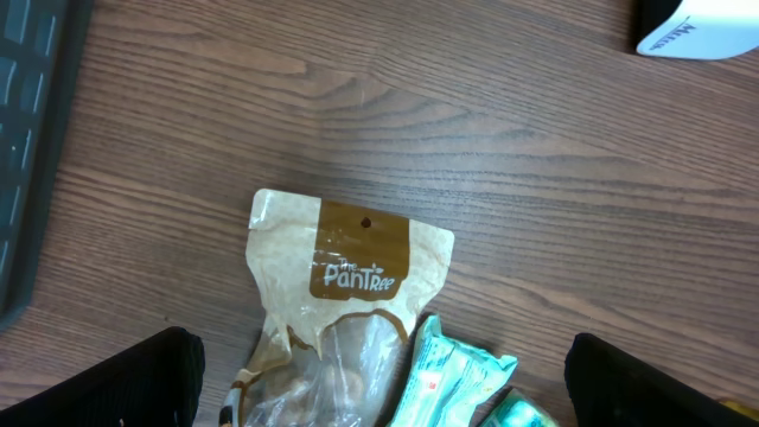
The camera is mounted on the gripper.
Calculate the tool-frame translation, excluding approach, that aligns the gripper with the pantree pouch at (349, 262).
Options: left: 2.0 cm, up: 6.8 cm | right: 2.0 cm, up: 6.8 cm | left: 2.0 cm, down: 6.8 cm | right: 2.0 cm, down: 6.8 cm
left: 2.0 cm, down: 6.8 cm
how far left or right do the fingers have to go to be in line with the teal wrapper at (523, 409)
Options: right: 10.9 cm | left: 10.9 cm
right: 10.9 cm
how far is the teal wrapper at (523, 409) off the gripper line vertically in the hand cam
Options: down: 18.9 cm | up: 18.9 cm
down: 18.9 cm
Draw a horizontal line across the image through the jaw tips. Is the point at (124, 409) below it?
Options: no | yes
yes
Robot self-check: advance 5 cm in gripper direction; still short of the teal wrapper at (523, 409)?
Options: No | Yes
Yes
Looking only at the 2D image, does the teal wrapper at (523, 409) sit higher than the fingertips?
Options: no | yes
no
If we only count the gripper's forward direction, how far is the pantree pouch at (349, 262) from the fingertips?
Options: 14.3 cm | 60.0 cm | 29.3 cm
14.3 cm
